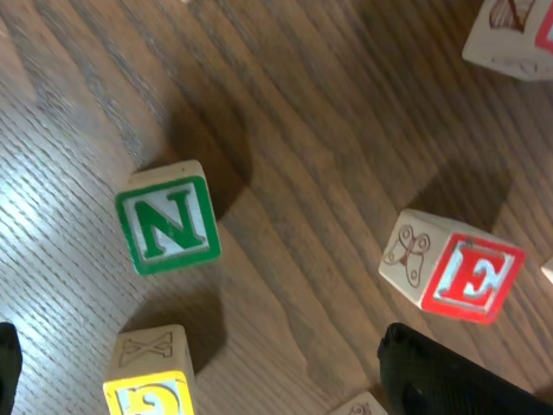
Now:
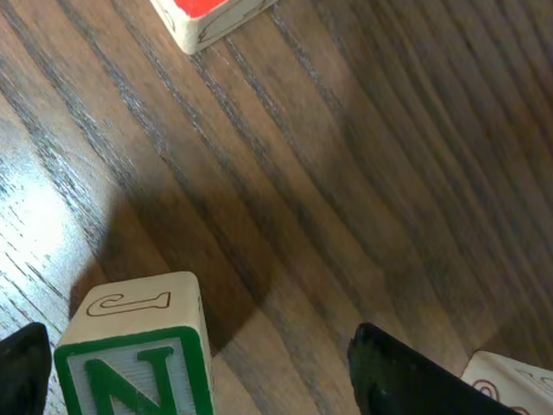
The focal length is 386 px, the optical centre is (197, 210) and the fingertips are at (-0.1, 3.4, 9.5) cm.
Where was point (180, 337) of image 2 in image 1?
[193, 182]
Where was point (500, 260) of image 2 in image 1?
[415, 141]
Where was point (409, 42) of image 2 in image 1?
out of view
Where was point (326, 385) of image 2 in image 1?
[298, 242]
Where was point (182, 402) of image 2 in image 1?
[197, 228]
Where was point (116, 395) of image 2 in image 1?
[155, 225]
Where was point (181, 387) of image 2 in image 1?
[196, 217]
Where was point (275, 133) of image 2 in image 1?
[249, 56]
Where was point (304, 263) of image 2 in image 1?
[276, 150]
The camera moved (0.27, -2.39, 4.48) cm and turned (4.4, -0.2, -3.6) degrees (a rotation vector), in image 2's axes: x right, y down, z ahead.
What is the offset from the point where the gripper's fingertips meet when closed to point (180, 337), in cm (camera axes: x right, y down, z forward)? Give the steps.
Same point in image 1: (193, 182)
Lens distortion: small
With the camera's turn undone = (193, 182) rotated by (-4.4, 0.2, 3.6) degrees = (195, 212)
Shift in y = 212 - 337 = -125 px
Pixels from centre = 212 - 210 = 2 px
Depth = (focal length * move down - pixels from centre * move ahead) / shift = (386 * (-2.39) - 2 * 4.48) / (-125) = (-922.54 - 8.96) / (-125) = -931.5 / (-125) = 7.5 cm
Right of the camera = (x - centre x) * depth / focal length = (180 - 197) * 7.5 / 386 = -0.3 cm
Down from the camera = (y - centre y) * depth / focal length = (337 - 210) * 7.5 / 386 = 2.5 cm
Offset = (right, down, depth) - fingertips = (-0.3, 2.5, 7.5) - (-0.1, 3.4, 9.5) = (-0.2, -0.9, -2.0) cm
If I closed now, would that point be between the fingertips? maybe
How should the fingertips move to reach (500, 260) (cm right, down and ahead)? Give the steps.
Same point in image 1: (415, 141)
Lens distortion: small
With the camera's turn undone = (415, 141) rotated by (-4.4, 0.2, 3.6) degrees = (418, 185)
Shift in x = 418 - 500 = -82 px
Pixels from centre = 418 - 197 = 221 px
Depth = (focal length * move right - pixels from centre * move ahead) / shift = (386 * 0.27 - 221 * 4.48) / (-82) = (104.22 - 990.08) / (-82) = -885.86 / (-82) = 10.8 cm
Right of the camera = (x - centre x) * depth / focal length = (500 - 197) * 10.8 / 386 = 8.5 cm
Down from the camera = (y - centre y) * depth / focal length = (260 - 210) * 10.8 / 386 = 1.4 cm
Offset = (right, down, depth) - fingertips = (8.5, 1.4, 10.8) - (-0.1, 3.4, 9.5) = (8.6, -2.0, 1.3) cm
If I closed now, would that point be between the fingertips? no
